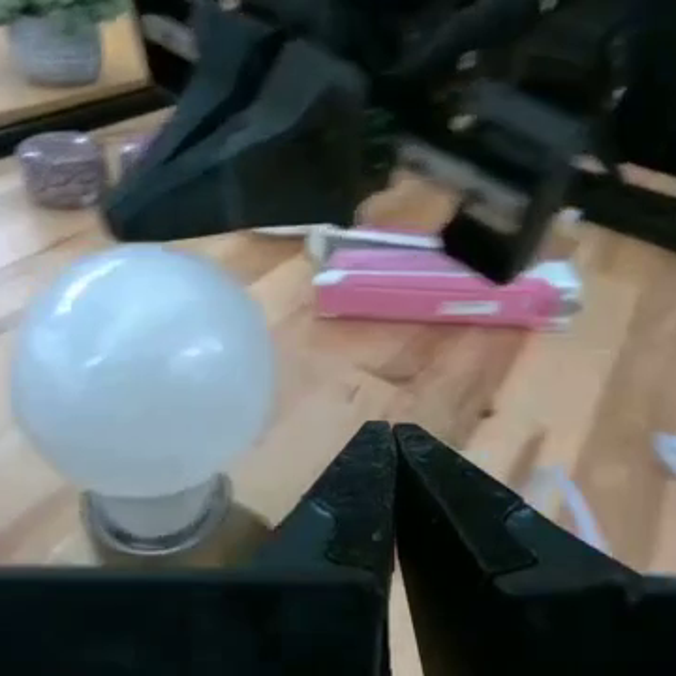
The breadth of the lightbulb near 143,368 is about 5.3 cm.
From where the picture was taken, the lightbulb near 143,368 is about 12.1 cm away.
